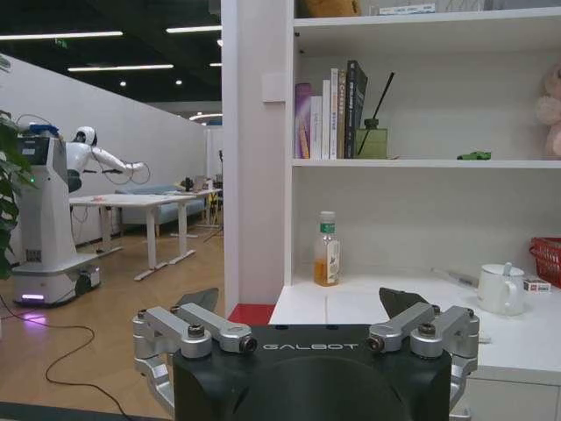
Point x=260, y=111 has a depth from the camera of 1.15 m.
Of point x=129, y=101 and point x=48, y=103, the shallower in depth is point x=48, y=103.
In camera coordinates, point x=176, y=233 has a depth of 5.28 m.
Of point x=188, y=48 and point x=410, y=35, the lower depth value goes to point x=410, y=35.
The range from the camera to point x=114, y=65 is 5.97 m.
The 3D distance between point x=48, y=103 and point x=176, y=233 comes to 2.34 m.
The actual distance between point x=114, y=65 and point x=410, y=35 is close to 6.39 m.
